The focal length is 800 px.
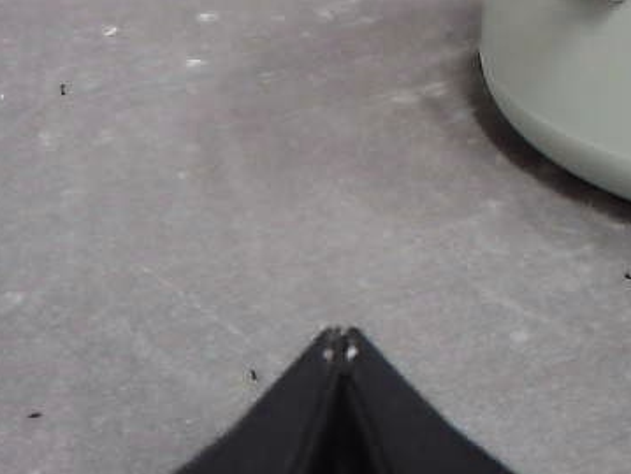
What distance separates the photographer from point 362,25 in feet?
1.678

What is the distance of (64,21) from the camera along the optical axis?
550 millimetres

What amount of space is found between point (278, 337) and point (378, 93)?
0.626ft

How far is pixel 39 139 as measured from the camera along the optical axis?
0.419 metres

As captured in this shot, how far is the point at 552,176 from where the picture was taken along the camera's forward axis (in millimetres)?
359

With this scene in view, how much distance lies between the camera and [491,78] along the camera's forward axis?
36.3 cm

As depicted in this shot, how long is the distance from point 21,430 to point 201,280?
0.086 metres

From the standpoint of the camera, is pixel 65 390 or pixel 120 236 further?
pixel 120 236

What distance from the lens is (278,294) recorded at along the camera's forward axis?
1.022 feet

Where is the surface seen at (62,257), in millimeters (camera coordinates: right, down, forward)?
(-106, 8, 339)

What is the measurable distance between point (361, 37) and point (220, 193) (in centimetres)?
18.1

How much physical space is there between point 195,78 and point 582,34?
24.4 centimetres

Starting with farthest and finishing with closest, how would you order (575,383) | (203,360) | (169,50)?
(169,50), (203,360), (575,383)

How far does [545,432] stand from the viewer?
0.824ft

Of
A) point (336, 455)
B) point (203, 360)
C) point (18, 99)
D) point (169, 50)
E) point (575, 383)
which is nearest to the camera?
point (336, 455)

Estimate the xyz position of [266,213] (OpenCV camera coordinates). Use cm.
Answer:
(-2.2, -1.1, 35.4)

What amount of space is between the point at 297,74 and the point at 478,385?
250mm

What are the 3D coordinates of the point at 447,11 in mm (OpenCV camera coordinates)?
(87, -150, 521)

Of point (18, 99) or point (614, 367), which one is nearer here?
point (614, 367)

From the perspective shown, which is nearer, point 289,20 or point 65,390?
point 65,390

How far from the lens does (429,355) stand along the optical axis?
280 mm

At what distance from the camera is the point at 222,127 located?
0.417 metres

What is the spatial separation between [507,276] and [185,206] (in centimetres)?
14.7
